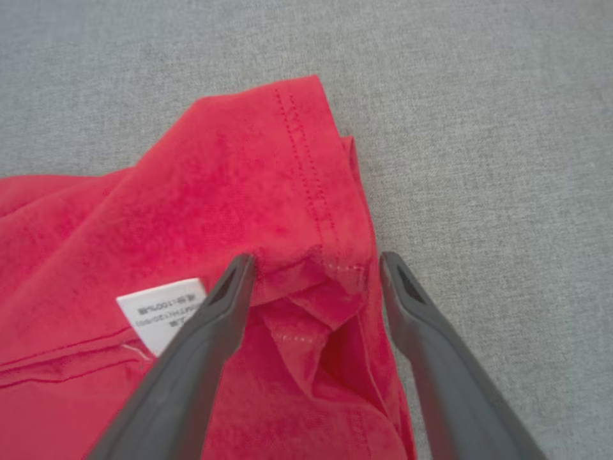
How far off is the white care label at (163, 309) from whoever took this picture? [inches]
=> 4.4 in
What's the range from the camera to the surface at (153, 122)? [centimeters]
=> 16.0 cm
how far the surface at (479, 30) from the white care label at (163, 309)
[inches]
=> 7.5 in
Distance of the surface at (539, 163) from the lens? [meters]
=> 0.132 m
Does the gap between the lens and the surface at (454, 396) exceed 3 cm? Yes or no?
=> yes
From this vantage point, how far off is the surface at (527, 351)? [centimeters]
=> 11.4 cm
